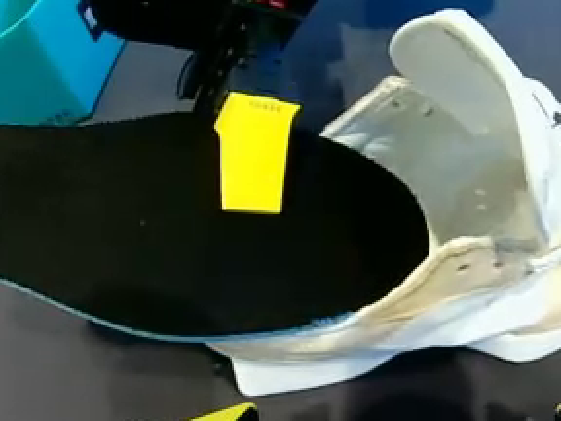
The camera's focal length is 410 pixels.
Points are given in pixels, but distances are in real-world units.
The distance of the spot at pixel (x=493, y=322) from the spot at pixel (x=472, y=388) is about 2.2 in.
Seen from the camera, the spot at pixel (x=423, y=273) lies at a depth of 4.9 in.
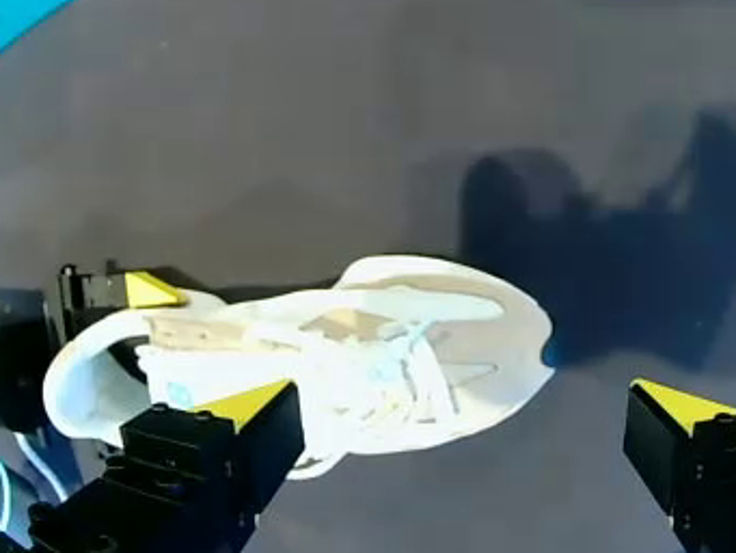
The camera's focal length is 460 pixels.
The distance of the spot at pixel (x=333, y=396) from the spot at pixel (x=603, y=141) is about 8.1 in.
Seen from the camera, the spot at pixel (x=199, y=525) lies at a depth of 2.6 in.
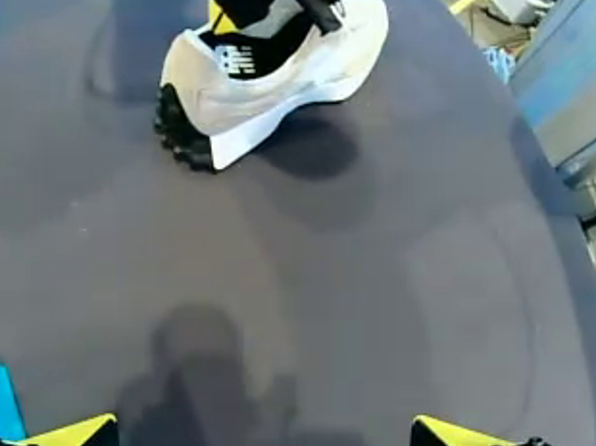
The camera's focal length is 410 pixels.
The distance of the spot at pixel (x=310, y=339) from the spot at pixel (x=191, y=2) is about 16.0 in.
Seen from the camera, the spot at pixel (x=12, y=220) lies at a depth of 11.7 in.
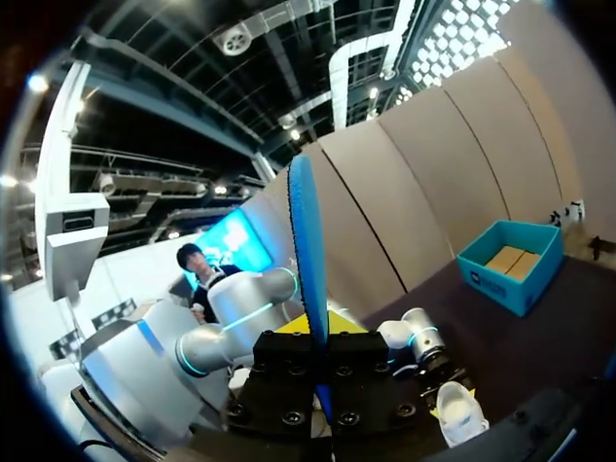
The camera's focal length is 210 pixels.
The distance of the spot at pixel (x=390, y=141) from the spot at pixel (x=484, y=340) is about 72.3 in.
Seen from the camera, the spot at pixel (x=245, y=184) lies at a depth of 265.4 in.
